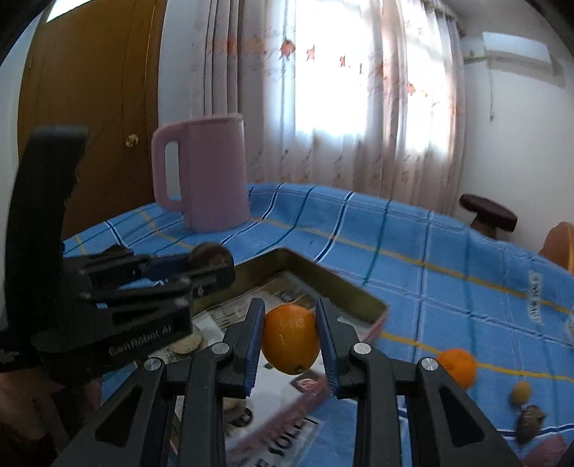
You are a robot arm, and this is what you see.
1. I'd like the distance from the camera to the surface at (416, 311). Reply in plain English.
The distance between the lens and the surface at (416, 311) is 224 millimeters.
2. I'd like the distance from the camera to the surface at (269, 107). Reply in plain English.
The distance between the lens and the surface at (269, 107) is 940 millimeters.
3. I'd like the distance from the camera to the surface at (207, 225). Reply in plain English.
The distance between the lens and the surface at (207, 225) is 407 millimeters.
